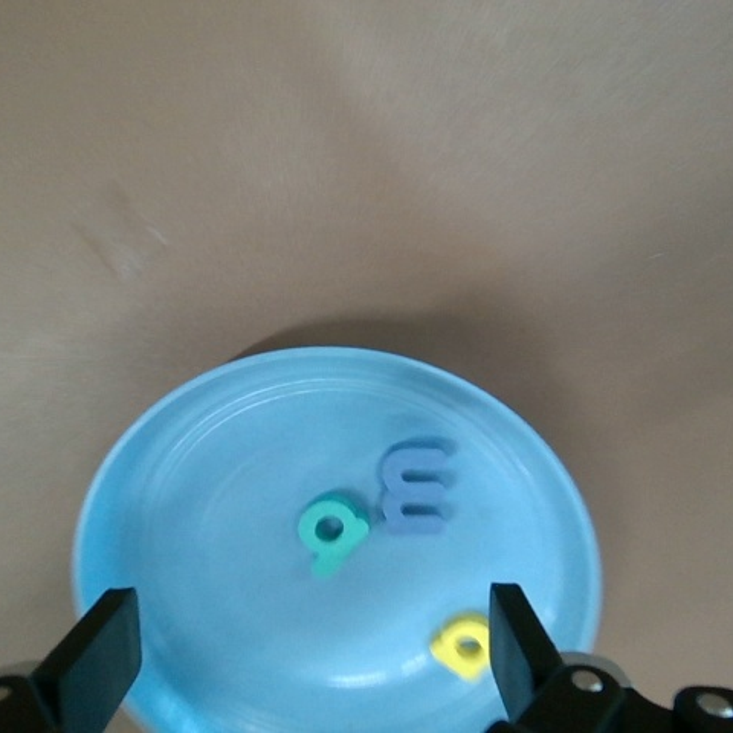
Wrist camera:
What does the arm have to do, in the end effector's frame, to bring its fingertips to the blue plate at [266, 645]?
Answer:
Left by 2.7 cm, then down by 6.1 cm, then forward by 8.2 cm.
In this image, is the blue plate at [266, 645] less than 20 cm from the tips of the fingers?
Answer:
Yep.
